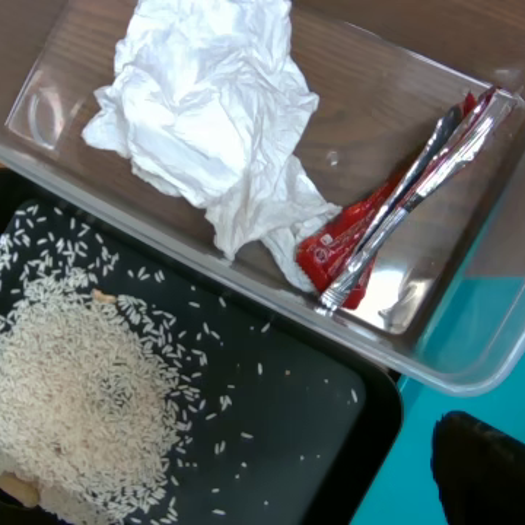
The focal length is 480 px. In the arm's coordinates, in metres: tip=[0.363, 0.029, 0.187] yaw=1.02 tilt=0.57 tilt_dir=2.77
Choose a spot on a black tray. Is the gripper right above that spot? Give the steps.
Black tray: pixel (293, 409)
Where the gripper would land: (245, 351)
Error right in the image ≈ 0.028 m
Error up in the image ≈ -0.033 m
Image right, in the arm's axes = (cos(yaw), sin(yaw)) = (cos(1.02), sin(1.02)) = (0.523, 0.852)
Image up, in the arm's axes = (-sin(yaw), cos(yaw)) = (-0.852, 0.523)
Move = error right * image right + error up * image up = 0.028 * (0.523, 0.852) + (-0.033) * (-0.852, 0.523) = (0.043, 0.007) m
Goal = tip + move = (0.363, 0.029) + (0.043, 0.007) = (0.406, 0.036) m
Distance to move = sqrt(0.043^2 + 0.007^2) = 0.044 m
Lined up (within 0.02 m)? 0.044 >= 0.02, so no
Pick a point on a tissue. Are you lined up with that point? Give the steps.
Tissue: pixel (206, 102)
Where the gripper would land: (245, 351)
Error right in the image ≈ -0.020 m
Error up in the image ≈ 0.141 m
Image right, in the arm's axes = (cos(yaw), sin(yaw)) = (cos(1.02), sin(1.02)) = (0.523, 0.852)
Image up, in the arm's axes = (-sin(yaw), cos(yaw)) = (-0.852, 0.523)
Move = error right * image right + error up * image up = -0.020 * (0.523, 0.852) + 0.141 * (-0.852, 0.523) = (-0.131, 0.057) m
Goal = tip + move = (0.363, 0.029) + (-0.131, 0.057) = (0.232, 0.086) m
Distance to move = sqrt((-0.131)^2 + 0.057^2) = 0.143 m
Lined up (within 0.02 m)? 0.143 >= 0.02, so no
